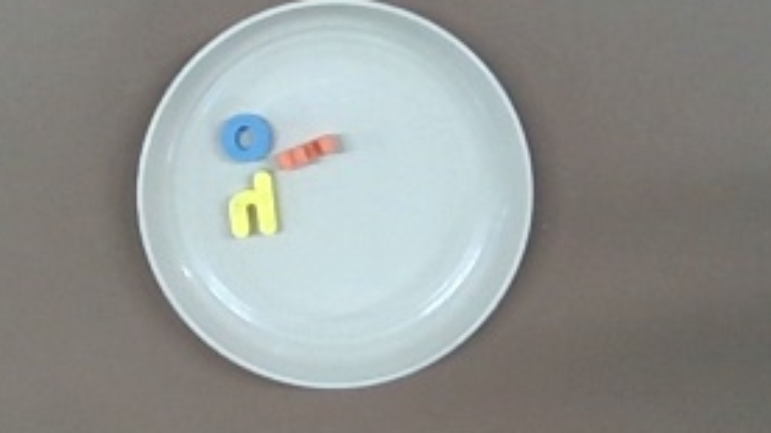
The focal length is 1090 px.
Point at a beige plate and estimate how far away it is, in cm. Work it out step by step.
Position in the image: (403, 233)
Opposite edges: (196, 333), (474, 54)
Size in pixels = sqrt((474 - 196)**2 + (333 - 54)**2) = 394 px
True size ~ 20.0 cm
Distance = focal length * true size / size in pixels = 1090 * 20.0 / 394 = 55.3 cm
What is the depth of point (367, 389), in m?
0.588
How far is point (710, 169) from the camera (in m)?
0.566
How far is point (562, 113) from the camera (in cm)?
55.9
